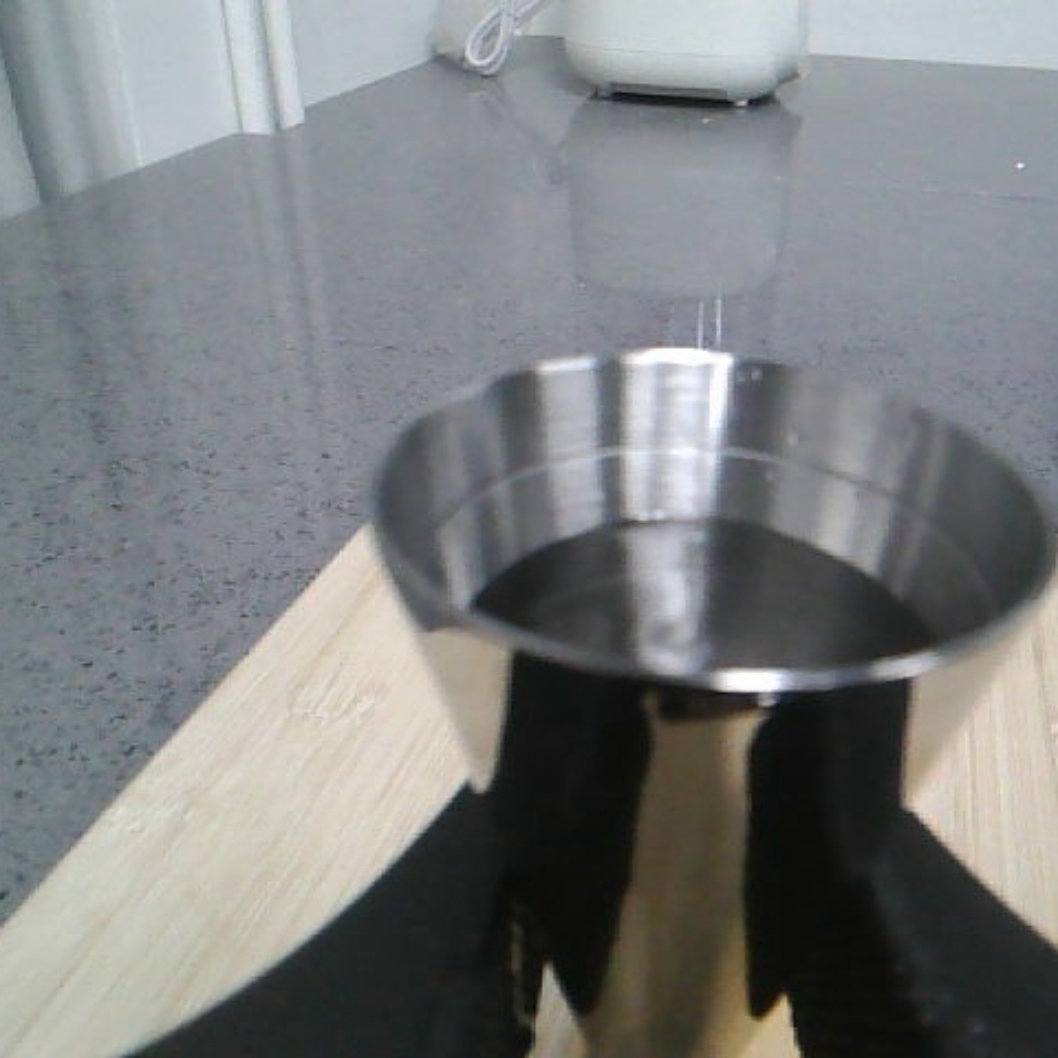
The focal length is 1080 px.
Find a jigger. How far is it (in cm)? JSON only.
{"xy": [715, 589], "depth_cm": 10.6}
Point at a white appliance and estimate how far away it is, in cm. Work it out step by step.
Position in the image: (702, 49)
Opposite edges: (567, 51), (803, 51)
Size in the image = 803 − 567 = 236 px
True size ≈ 20.3 cm
Depth = focal length × true size / size in the image = 1080 × 20.3 / 236 = 92.9 cm
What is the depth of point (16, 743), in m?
0.24
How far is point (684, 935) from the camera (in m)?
0.08
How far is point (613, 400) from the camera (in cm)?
10.0
